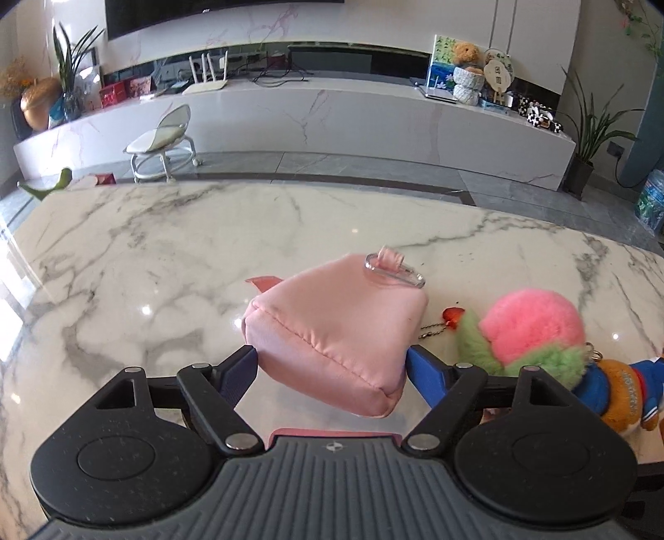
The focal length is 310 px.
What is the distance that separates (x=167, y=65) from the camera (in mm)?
1157

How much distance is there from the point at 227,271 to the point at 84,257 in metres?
0.18

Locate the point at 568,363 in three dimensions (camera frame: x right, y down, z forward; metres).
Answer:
(0.133, 0.049, 0.134)

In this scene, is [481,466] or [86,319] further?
[86,319]

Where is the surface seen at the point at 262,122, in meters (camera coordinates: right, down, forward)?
(-0.306, -0.660, 1.187)

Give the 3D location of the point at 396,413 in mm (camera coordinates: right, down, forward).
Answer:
(39, 85, 180)

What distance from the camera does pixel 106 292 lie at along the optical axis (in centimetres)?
22.9

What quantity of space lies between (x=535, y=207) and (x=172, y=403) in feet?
4.83

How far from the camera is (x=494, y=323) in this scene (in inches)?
6.95

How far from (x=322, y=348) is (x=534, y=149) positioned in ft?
4.98

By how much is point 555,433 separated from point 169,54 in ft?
5.98

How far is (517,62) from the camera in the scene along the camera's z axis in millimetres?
1045

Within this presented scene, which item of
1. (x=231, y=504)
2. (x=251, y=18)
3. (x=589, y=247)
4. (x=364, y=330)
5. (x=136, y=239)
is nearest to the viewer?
(x=231, y=504)

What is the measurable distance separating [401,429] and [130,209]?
1.210 ft

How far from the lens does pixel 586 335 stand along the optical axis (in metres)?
0.22

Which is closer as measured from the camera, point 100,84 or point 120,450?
point 120,450

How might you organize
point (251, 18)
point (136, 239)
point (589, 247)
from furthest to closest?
point (251, 18), point (589, 247), point (136, 239)

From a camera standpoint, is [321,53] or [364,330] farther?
[321,53]

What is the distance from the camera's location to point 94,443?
4.7cm

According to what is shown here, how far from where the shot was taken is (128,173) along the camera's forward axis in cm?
118.9

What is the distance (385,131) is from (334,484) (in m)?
1.33

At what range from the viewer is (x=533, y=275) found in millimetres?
271

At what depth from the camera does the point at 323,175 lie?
3.852ft
